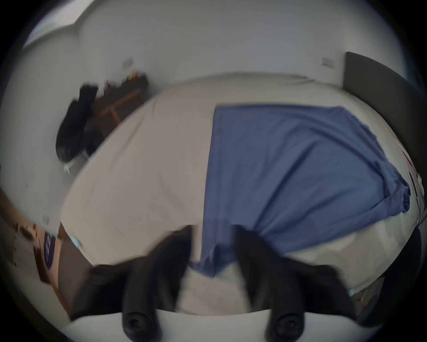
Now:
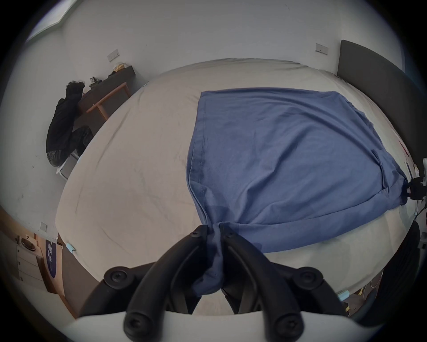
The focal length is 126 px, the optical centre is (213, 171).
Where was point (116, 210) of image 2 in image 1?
[131, 212]
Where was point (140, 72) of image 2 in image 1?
[153, 80]
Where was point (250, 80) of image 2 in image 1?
[262, 95]
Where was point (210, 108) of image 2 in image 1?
[225, 121]
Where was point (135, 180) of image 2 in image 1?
[153, 184]
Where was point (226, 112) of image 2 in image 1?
[241, 125]
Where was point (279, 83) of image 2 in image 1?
[289, 98]
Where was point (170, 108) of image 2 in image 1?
[186, 119]
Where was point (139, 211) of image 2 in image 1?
[157, 214]
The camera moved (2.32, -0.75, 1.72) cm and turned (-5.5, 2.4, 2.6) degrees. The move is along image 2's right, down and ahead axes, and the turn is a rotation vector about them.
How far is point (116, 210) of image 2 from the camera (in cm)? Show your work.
Same point in image 1: (131, 212)
Lens distortion: too large to triangulate
Estimated depth ≈ 20.1 cm
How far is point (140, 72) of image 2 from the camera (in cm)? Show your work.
Same point in image 1: (153, 80)
Lens distortion: too large to triangulate
Estimated depth ≈ 95.4 cm
